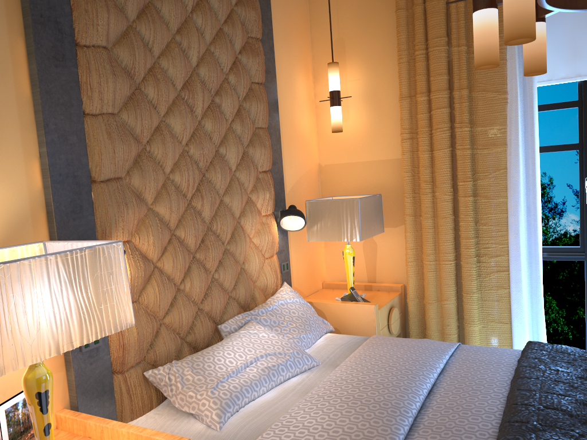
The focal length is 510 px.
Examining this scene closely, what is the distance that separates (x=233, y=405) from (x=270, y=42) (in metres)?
2.48

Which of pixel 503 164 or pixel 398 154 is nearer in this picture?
pixel 503 164

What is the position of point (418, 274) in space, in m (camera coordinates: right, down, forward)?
(0.95, 0.33, 3.87)

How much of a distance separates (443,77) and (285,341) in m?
2.14

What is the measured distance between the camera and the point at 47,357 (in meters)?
1.45

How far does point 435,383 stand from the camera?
2.50 metres

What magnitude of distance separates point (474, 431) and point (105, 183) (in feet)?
6.12

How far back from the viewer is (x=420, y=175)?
12.2ft

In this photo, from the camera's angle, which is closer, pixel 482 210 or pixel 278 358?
pixel 278 358

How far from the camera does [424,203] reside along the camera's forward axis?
3719 millimetres

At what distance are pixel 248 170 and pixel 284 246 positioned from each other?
73 cm

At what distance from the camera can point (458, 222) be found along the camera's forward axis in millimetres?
3705

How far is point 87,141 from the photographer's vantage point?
221cm

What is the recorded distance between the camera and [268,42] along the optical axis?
3.55 metres

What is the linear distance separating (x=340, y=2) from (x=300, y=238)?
1917 millimetres

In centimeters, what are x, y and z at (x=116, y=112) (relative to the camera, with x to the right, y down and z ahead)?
(-81, -54, 233)

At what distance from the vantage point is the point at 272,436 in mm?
2071

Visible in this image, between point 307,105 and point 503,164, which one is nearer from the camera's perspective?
point 503,164

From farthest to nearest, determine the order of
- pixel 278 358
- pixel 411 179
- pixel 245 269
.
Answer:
pixel 411 179 → pixel 245 269 → pixel 278 358

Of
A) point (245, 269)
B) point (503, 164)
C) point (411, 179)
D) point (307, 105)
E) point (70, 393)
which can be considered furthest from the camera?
point (307, 105)

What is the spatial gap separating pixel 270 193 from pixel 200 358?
1289 millimetres

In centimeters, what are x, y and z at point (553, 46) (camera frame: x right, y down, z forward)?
(183, -130, 359)

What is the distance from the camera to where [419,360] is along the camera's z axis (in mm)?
2648
